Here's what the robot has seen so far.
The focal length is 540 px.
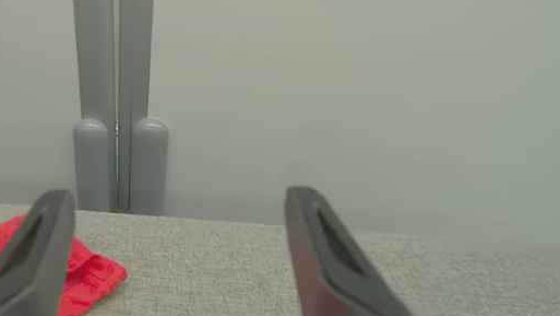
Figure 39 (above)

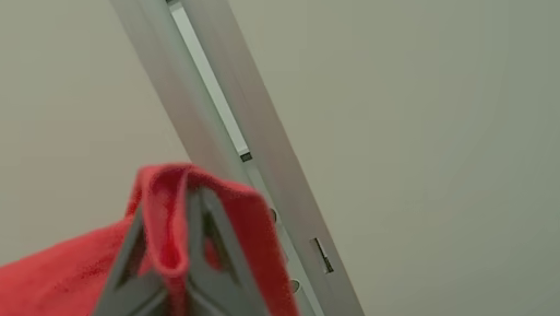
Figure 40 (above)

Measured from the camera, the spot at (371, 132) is 0.458 m away.
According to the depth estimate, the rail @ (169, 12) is 0.424 m from the camera.
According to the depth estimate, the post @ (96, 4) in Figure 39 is 0.488 m from the camera.
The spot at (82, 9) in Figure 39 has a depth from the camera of 0.487 m.
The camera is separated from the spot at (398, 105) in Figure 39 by 0.617 m.
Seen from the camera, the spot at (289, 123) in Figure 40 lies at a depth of 0.454 m.
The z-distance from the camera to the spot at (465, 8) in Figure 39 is 0.556 m.
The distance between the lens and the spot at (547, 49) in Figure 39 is 0.600 m.
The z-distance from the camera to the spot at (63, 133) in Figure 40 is 0.440 m.
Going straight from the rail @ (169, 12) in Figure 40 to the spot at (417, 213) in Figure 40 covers 0.259 m.
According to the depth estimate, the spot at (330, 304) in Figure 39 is 0.088 m from the camera.
